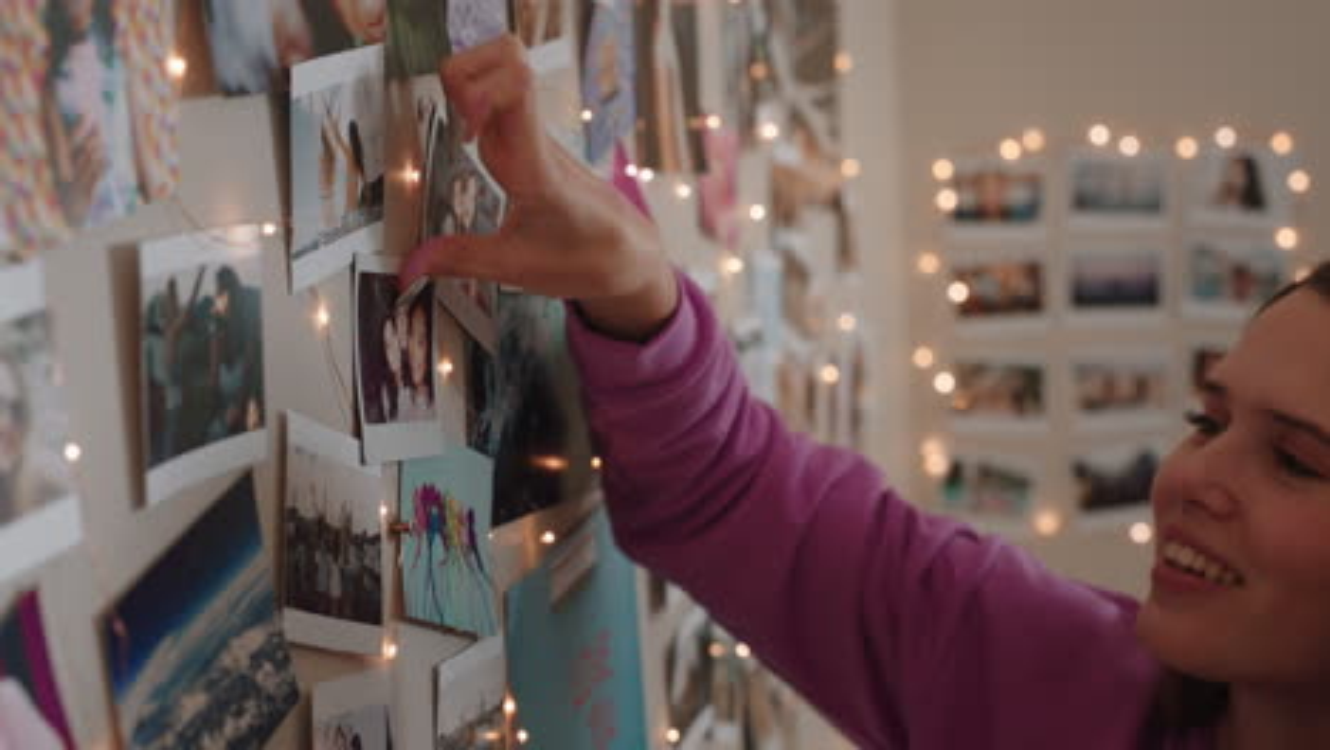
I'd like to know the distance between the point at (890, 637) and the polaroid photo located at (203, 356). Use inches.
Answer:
approximately 17.3 in
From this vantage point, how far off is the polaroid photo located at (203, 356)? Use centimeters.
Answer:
approximately 95.6 cm
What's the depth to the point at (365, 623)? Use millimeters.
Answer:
approximately 1045 mm
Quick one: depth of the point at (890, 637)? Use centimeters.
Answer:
approximately 124.4 cm
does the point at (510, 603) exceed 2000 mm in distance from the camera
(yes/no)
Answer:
no
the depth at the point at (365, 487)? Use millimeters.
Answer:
approximately 1045 mm
